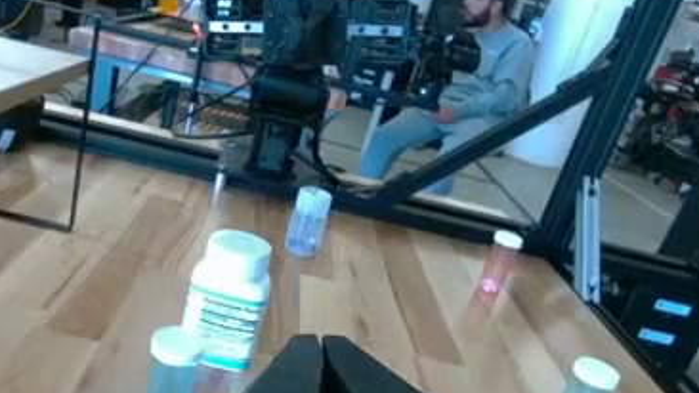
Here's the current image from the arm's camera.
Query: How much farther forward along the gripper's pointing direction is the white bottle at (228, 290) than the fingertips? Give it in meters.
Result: Approximately 0.250 m.
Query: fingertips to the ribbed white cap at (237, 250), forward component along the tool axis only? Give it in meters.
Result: Approximately 0.257 m.
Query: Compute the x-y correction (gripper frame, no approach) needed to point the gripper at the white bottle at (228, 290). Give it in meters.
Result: 0.038 m to the left, then 0.091 m down.
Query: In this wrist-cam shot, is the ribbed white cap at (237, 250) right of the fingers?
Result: No.
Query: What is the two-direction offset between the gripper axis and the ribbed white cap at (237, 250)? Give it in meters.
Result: 0.032 m to the left, then 0.068 m down.
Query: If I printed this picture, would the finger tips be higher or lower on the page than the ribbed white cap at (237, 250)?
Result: Lower.
